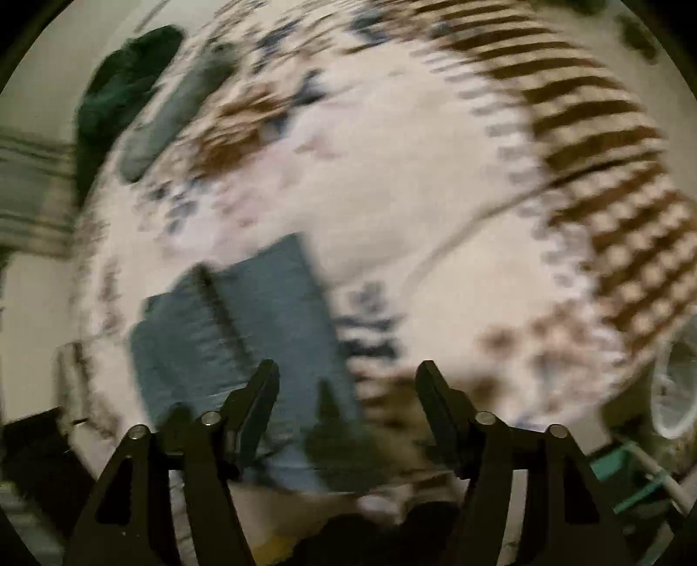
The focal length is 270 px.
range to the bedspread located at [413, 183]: 193mm
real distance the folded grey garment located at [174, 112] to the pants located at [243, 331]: 413mm
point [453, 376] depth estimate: 183mm
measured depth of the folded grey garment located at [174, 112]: 306mm
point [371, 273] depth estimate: 211mm
